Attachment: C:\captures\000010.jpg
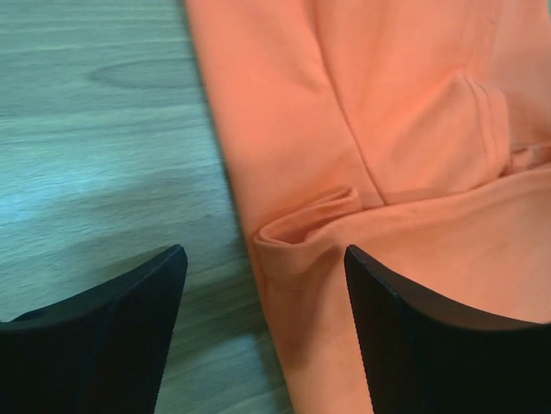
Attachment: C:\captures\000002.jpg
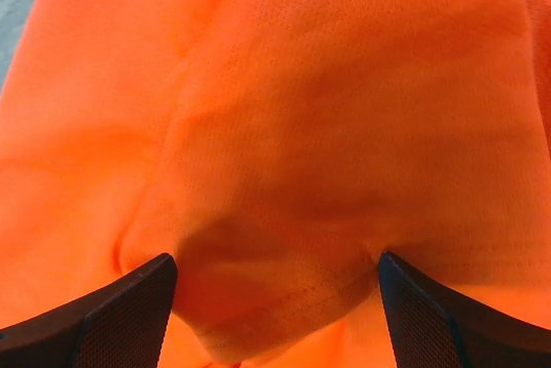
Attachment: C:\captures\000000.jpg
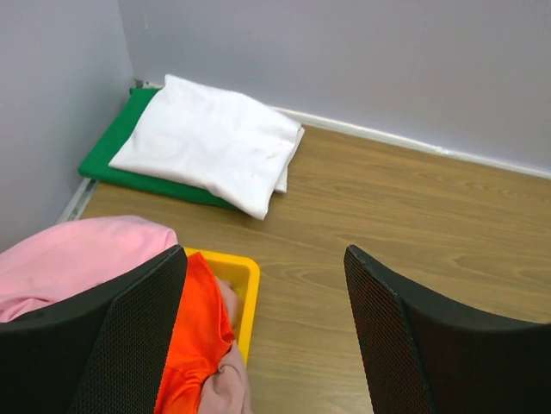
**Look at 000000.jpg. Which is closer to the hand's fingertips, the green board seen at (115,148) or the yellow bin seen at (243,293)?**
The yellow bin

